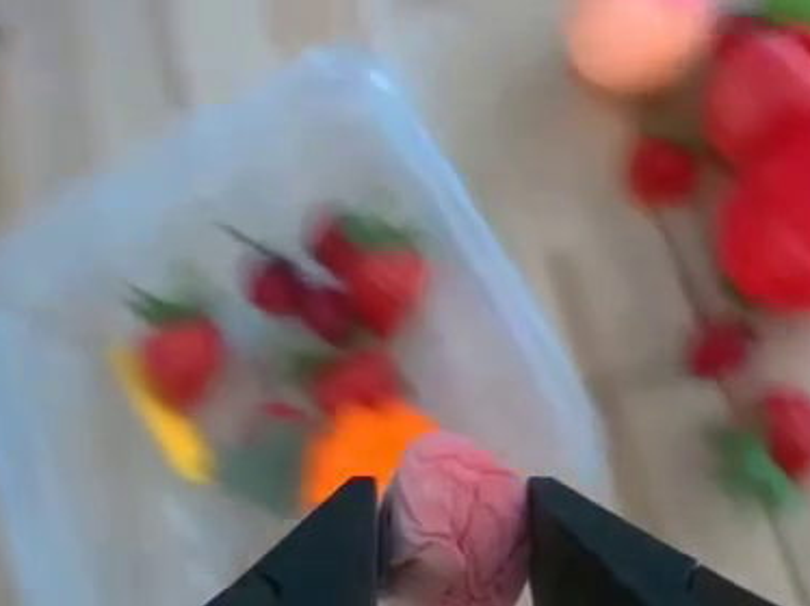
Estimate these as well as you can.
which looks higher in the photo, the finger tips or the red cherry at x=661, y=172 The red cherry at x=661, y=172
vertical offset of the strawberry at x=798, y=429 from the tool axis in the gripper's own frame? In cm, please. Down: 2.9 centimeters
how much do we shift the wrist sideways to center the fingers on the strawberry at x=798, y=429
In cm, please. Right: 10.6 centimeters
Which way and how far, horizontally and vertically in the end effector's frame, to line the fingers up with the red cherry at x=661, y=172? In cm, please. Right: 8.1 centimeters; up: 4.0 centimeters
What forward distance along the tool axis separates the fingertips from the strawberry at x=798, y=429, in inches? 3.7 inches
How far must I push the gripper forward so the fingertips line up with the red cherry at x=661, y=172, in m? 0.165 meters
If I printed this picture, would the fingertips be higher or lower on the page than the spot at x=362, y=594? Higher
